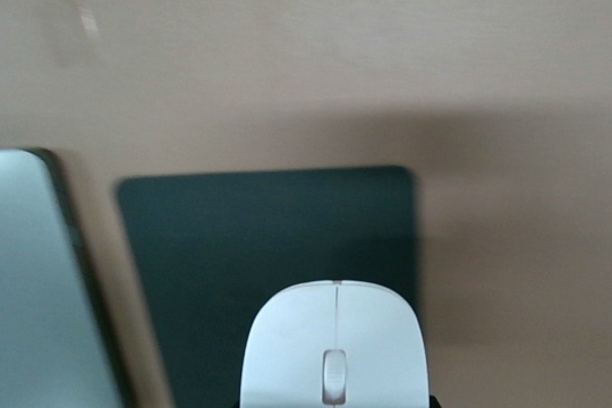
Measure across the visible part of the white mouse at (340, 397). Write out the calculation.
Physical span ≈ 6.0 cm
Endpoints: (240, 397), (427, 397)
Span in pixels = 427 − 240 = 187 px
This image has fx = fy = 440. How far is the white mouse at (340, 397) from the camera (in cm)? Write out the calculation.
Depth = focal length × physical span / span in pixels = 440 × 6.0 / 187 = 14.1 cm
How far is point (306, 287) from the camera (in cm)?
14.8
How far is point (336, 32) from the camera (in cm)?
19.7
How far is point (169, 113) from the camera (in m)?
0.22
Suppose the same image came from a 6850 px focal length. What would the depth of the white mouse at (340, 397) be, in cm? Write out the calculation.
Depth = focal length × physical span / span in pixels = 6850 × 6.0 / 187 = 219.8 cm
